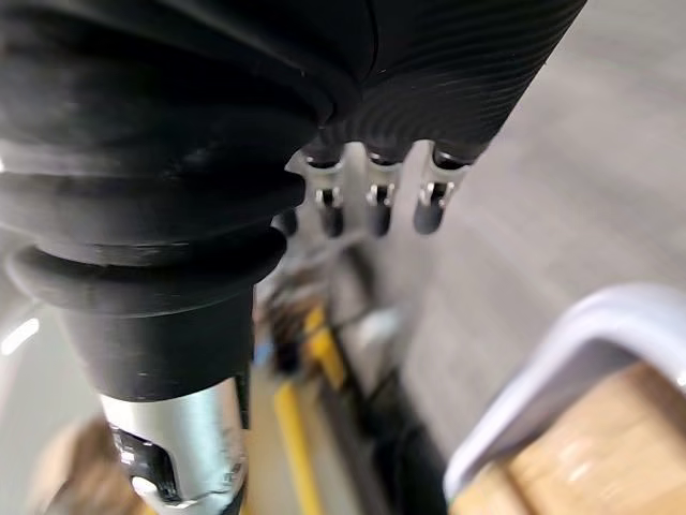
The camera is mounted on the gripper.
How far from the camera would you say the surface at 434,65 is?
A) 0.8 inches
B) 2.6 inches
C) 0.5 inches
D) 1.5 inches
B
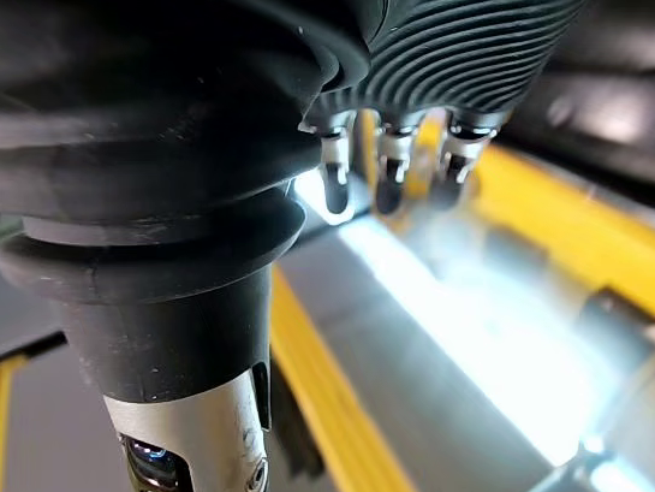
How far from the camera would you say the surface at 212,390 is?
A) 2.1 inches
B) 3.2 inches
B
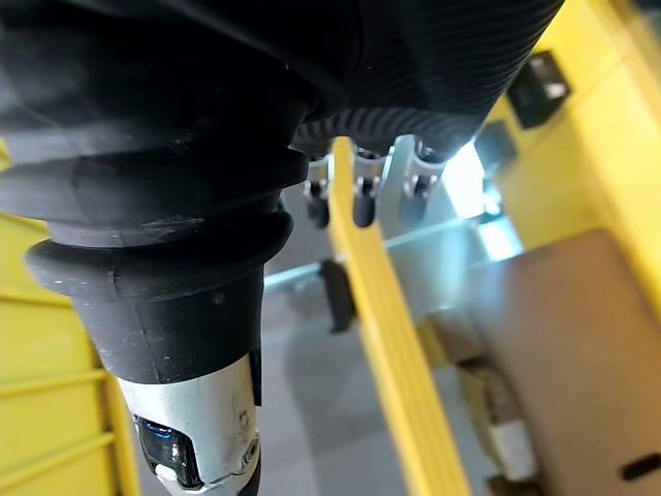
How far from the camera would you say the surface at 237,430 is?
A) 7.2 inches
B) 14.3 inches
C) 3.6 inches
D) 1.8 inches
C
